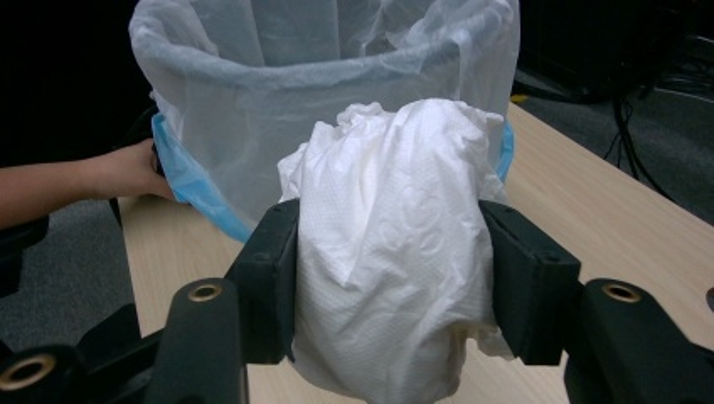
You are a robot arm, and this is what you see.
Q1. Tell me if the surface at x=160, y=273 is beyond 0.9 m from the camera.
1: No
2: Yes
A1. 1: No

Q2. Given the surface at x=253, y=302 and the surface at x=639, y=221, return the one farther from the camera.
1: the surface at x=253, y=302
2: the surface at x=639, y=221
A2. 2: the surface at x=639, y=221

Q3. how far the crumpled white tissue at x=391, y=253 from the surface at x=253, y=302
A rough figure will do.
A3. 0.03 m

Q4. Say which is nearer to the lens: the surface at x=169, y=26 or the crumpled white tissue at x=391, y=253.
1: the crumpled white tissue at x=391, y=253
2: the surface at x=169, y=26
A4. 1: the crumpled white tissue at x=391, y=253

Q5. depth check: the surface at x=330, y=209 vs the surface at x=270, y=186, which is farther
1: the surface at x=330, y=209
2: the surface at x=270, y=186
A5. 2: the surface at x=270, y=186

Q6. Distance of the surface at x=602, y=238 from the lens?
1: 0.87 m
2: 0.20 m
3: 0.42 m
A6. 3: 0.42 m

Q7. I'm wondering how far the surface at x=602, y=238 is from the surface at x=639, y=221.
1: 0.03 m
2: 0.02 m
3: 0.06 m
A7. 3: 0.06 m

